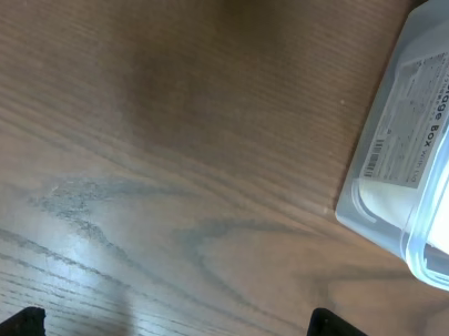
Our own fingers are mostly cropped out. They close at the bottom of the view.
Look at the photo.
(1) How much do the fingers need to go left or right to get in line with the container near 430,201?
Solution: From here, 126mm to the right.
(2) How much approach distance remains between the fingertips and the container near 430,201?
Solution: 87mm in the pointing direction.
